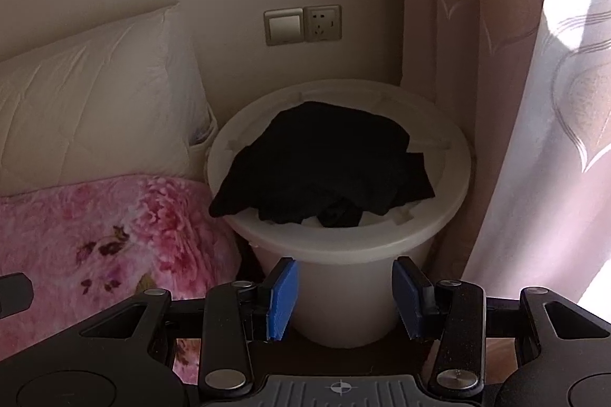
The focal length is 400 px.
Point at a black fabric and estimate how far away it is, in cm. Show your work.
Pixel: (331, 162)
Opposite edges: (234, 157), (425, 172)
Size in the image = sqrt((425 - 234)^2 + (172 - 157)^2) = 192 px
Real size ≈ 35.2 cm
Depth = focal length * real size / size in the image = 400 * 35.2 / 192 = 73.3 cm
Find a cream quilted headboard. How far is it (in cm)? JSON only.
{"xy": [111, 100], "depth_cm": 69.4}
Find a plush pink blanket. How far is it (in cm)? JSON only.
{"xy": [91, 245], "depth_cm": 65.4}
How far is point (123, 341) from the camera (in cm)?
6.4
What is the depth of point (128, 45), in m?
0.70
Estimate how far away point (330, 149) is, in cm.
68.9
